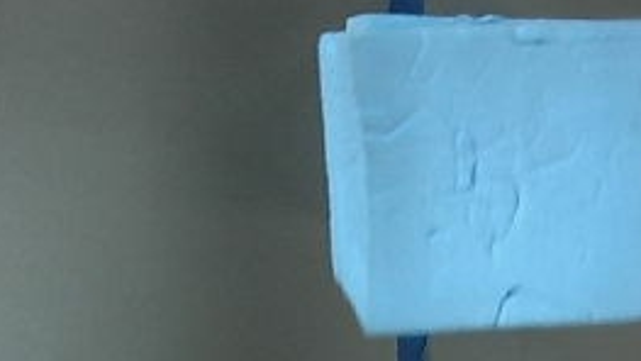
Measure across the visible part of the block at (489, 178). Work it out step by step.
True size ≈ 5.9 cm
Edges: (489, 18), (489, 328)
Size in the image = 328 − 18 = 310 px
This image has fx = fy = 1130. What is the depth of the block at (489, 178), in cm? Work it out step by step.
Depth = focal length × true size ÷ size in the image = 1130 × 5.9 ÷ 310 = 21.5 cm
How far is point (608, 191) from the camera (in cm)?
21.8
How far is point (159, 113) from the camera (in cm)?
32.3
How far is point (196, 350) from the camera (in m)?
0.342
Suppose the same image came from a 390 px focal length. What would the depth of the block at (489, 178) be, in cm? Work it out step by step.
Depth = focal length × true size ÷ size in the image = 390 × 5.9 ÷ 310 = 7.4 cm
